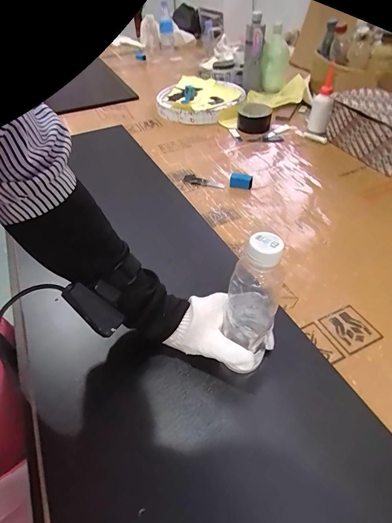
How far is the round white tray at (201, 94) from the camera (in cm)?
99.8
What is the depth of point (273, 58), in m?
0.94
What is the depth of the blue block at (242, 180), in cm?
70.3
